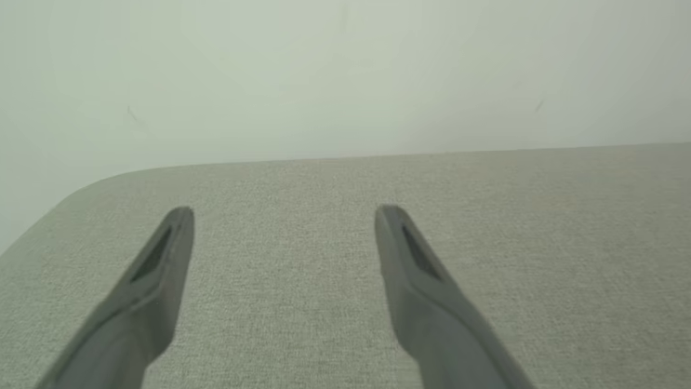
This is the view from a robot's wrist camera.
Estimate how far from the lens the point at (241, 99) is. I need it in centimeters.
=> Somewhere near 65.8 centimeters.
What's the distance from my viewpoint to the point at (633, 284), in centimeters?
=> The point at (633, 284) sits about 30.5 centimeters away.
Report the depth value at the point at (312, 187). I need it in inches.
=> The camera is 17.3 inches from the point at (312, 187).
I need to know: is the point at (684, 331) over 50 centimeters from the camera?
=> no
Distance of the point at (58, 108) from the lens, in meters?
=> It's about 0.653 meters away.
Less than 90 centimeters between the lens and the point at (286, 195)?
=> yes
